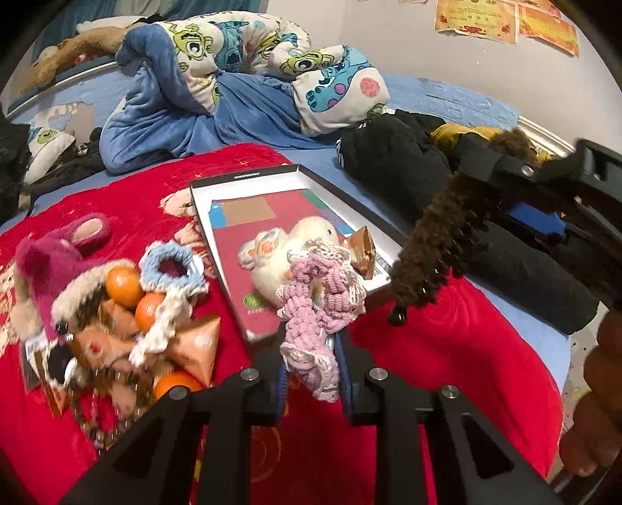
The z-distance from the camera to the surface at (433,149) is 35 centimetres.
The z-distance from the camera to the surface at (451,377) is 17 centimetres.
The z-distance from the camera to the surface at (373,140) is 42 centimetres.
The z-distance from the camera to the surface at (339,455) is 12 centimetres.
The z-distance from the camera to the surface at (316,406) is 15 centimetres.
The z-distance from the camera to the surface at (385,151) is 38 centimetres.
